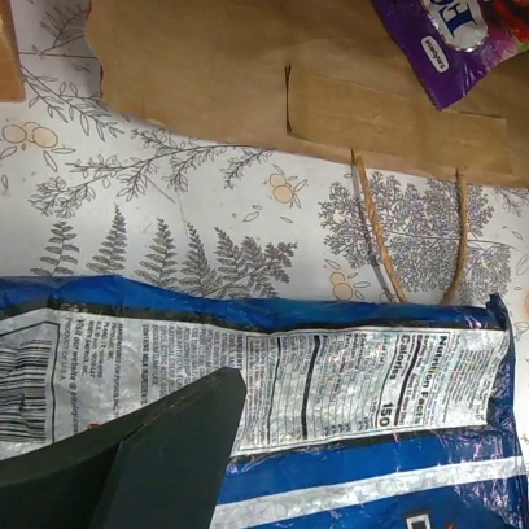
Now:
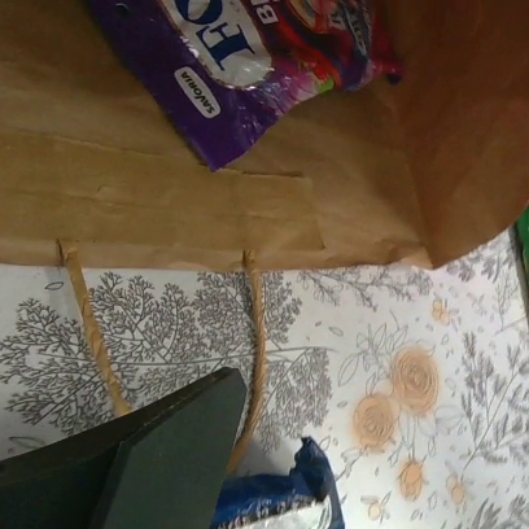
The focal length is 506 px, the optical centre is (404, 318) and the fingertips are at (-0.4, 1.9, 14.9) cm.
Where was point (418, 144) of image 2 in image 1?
out of view
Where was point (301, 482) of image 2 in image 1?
[492, 316]
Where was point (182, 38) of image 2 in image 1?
[428, 16]
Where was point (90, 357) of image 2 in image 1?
[364, 221]
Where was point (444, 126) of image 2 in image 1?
out of view
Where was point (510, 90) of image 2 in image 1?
out of view
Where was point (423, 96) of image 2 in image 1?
out of view
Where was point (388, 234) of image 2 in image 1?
out of view
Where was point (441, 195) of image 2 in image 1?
out of view
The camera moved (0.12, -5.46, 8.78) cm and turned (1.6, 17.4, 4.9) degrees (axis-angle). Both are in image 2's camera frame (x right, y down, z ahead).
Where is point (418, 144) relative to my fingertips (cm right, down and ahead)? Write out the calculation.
Match in image 1: out of view, so can't triangulate
Depth by eye ~ 30.8 cm
Right of the camera = (x - centre x) * depth / focal length = (418 - 404) * 30.8 / 506 = 0.9 cm
Down from the camera = (y - centre y) * depth / focal length = (144 - 318) * 30.8 / 506 = -10.6 cm
Offset = (right, down, depth) - fingertips = (0.9, -10.6, 30.8) - (-0.4, 1.9, 14.9) = (1.3, -12.5, 15.9) cm
Would the fingertips close on that exact spot? no
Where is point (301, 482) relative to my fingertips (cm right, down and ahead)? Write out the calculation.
Match in image 1: (492, 316)
Lens distortion: small
Without the rotation = (492, 316) rotated by (-1.6, -17.4, -4.9) degrees = (337, 329)
Parallax in y = 329 - 482 = -153 px
Pixels from centre = 329 - 318 = 11 px
Depth = (focal length * move down - pixels from centre * move ahead) / parallax = (506 * (-5.46) - 11 * 8.78) / (-153) = (-2762.76 - 96.58) / (-153) = -2859.34 / (-153) = 18.7 cm
Right of the camera = (x - centre x) * depth / focal length = (301 - 404) * 18.7 / 506 = -3.8 cm
Down from the camera = (y - centre y) * depth / focal length = (482 - 318) * 18.7 / 506 = 6.1 cm
Offset = (right, down, depth) - fingertips = (-3.8, 6.1, 18.7) - (-0.4, 1.9, 14.9) = (-3.4, 4.2, 3.8) cm
Would the fingertips close on that exact spot? no
